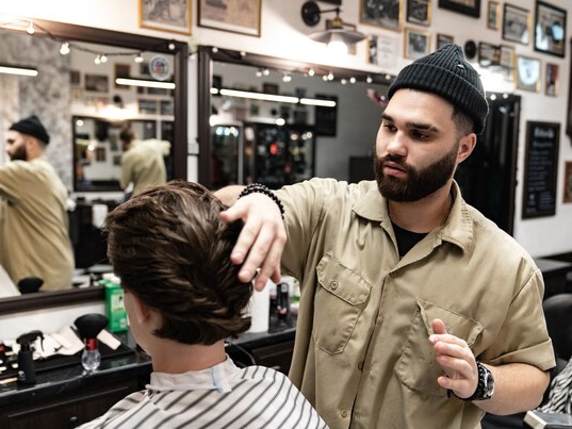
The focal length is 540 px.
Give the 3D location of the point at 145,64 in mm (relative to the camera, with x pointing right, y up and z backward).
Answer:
(-685, 731, -2606)

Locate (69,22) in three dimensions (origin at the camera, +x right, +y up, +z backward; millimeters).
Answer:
(-932, 826, -2301)

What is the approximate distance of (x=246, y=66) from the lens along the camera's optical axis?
2911mm

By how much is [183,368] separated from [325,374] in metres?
0.42

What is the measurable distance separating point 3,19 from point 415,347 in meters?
2.02

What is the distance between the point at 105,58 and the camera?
2534mm

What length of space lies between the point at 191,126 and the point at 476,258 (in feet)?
6.00

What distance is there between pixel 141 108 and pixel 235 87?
538 millimetres

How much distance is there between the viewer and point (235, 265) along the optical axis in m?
0.94

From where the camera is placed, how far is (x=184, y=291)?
95 cm

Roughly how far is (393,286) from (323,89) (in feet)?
7.62

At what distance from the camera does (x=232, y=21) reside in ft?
9.17

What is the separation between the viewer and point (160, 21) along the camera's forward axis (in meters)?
2.55

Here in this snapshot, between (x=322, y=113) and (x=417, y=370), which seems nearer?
(x=417, y=370)

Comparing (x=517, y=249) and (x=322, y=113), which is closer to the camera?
(x=517, y=249)

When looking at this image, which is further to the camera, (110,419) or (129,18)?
(129,18)

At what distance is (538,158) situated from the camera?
474 cm

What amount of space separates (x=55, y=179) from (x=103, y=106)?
501 mm

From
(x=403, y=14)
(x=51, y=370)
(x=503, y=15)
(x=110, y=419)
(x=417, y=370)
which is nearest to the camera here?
(x=110, y=419)

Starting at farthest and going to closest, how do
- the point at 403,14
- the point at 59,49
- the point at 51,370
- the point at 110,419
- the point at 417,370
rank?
1. the point at 403,14
2. the point at 59,49
3. the point at 51,370
4. the point at 417,370
5. the point at 110,419

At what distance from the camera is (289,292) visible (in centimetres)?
304

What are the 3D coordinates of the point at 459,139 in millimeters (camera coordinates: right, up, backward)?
(422, 181, -1317)

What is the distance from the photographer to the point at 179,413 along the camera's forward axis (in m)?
1.01
